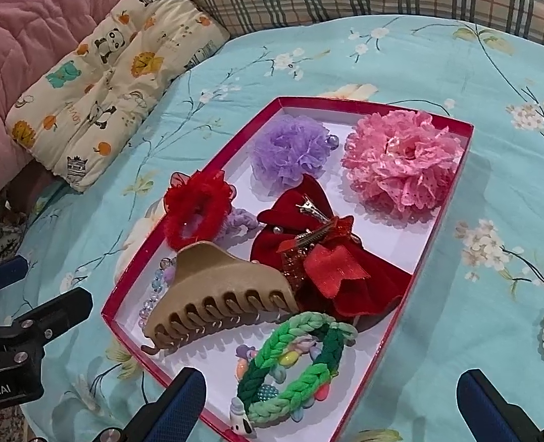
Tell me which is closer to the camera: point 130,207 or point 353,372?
point 353,372

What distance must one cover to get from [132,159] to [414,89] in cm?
39.6

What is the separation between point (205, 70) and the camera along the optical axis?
0.49 m

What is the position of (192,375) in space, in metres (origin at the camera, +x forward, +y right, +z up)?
(0.095, -0.029, -0.051)

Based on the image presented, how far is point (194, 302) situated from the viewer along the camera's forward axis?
0.645ft

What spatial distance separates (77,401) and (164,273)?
13.7 centimetres

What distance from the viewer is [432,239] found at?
174mm

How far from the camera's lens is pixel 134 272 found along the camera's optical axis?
0.25 m

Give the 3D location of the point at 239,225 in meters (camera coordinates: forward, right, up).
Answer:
(0.262, -0.027, -0.003)

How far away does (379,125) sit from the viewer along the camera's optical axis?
225 mm

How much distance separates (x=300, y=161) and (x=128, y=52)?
1.659ft

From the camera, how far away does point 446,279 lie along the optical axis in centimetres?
17.4

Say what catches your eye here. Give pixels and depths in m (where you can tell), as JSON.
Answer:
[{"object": "pink flower scrunchie", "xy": [401, 158], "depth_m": 0.201}, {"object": "green braided bracelet", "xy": [295, 367]}]

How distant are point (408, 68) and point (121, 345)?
16.04 inches

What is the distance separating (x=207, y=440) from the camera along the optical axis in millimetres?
155

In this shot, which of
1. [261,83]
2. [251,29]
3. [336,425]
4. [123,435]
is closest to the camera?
[123,435]

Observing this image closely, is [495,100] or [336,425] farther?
[495,100]

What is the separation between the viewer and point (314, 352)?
0.17m
